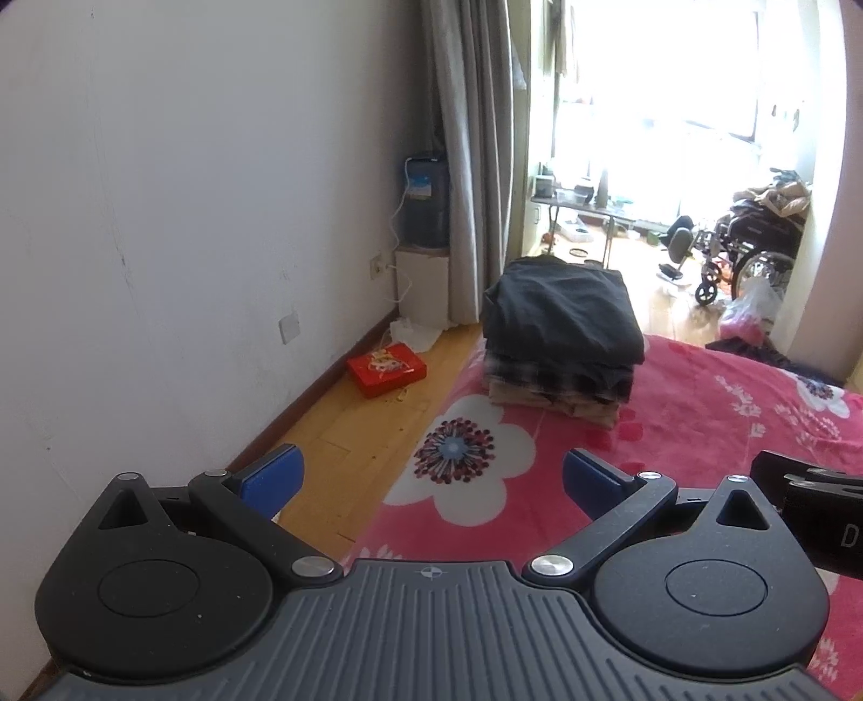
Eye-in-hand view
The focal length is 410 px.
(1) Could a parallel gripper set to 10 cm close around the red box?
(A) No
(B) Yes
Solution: (A) No
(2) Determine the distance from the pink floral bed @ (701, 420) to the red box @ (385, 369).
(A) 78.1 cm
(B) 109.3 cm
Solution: (B) 109.3 cm
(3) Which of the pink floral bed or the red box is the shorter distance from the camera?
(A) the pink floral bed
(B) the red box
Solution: (A) the pink floral bed
